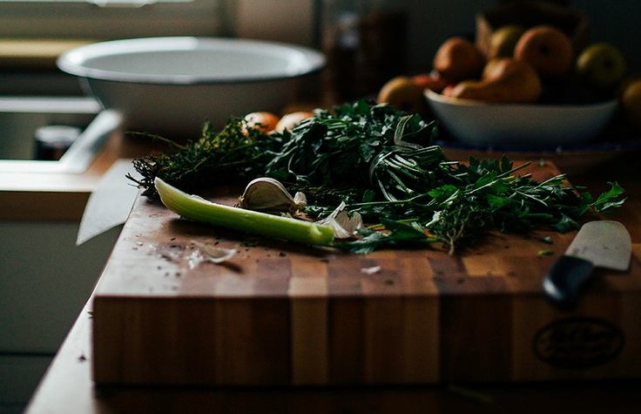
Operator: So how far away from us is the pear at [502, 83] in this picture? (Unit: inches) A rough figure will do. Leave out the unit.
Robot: 62
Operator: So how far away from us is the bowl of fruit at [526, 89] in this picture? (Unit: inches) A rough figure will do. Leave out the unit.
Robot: 62
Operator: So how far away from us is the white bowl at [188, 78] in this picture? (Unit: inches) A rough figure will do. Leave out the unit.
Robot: 68
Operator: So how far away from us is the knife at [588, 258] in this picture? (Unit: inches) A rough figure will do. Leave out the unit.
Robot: 47
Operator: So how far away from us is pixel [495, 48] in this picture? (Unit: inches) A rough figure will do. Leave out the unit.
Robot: 69
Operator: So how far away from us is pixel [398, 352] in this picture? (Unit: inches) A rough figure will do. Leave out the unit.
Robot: 46
